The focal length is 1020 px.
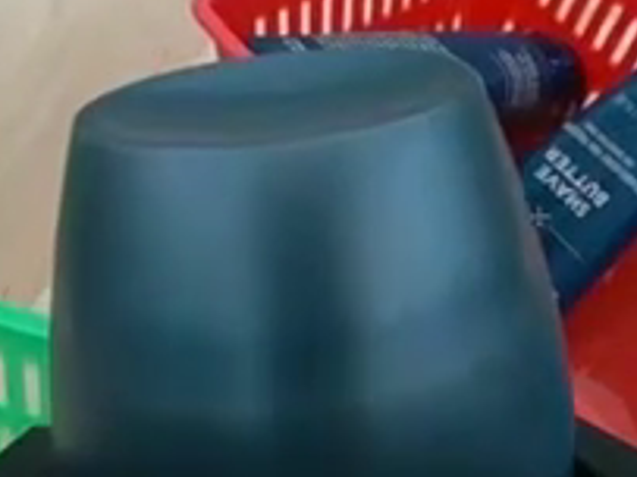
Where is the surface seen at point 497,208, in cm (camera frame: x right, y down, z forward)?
(1.4, -0.2, 8.1)

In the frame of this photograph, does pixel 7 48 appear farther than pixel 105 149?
Yes

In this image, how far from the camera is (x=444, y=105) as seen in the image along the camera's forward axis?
0.261ft

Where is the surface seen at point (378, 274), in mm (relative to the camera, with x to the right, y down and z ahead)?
(4, 3, 74)

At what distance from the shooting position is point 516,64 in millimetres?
283

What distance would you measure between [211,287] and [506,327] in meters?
0.02

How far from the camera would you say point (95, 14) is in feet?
1.13

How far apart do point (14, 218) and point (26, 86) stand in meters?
0.06

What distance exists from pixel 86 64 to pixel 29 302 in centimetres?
9.6

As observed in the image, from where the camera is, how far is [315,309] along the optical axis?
0.238 ft

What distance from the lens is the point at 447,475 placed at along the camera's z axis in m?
0.07

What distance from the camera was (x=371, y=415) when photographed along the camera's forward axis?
0.07 meters

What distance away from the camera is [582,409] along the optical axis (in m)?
0.26

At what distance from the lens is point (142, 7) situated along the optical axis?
348mm

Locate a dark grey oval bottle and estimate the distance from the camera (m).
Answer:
(312, 265), 0.073 m
